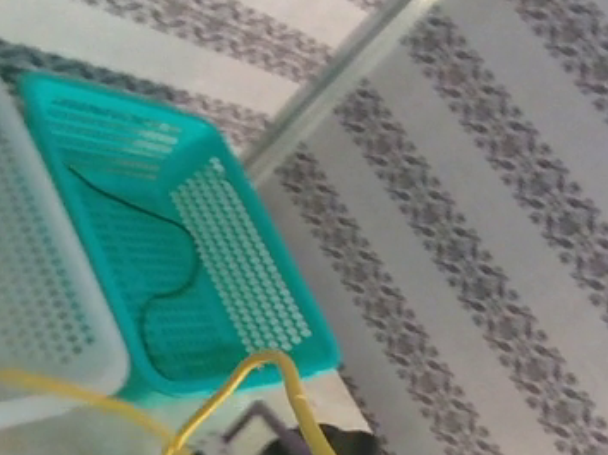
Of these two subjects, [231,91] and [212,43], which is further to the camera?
[231,91]

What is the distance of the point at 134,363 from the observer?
0.512 metres

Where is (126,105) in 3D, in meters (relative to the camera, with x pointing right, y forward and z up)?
(-0.189, 0.745, 0.129)

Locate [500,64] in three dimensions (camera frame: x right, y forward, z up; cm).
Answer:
(24.2, 83.2, 19.9)

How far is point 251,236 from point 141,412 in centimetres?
24.7

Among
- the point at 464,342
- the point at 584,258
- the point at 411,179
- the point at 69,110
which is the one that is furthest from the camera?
the point at 411,179

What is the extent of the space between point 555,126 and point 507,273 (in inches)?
7.26

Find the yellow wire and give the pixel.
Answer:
[260,361]

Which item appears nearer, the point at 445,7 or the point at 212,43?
the point at 212,43

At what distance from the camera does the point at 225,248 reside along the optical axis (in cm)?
79.4

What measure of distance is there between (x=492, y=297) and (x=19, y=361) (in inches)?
21.37

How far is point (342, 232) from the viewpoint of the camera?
0.961 m

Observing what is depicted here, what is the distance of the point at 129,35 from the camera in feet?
2.425

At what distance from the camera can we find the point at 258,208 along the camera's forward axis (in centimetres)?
78.5

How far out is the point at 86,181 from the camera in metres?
0.767

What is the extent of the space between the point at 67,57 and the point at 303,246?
16.60 inches

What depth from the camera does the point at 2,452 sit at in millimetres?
507

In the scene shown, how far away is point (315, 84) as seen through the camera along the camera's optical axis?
96.1 cm
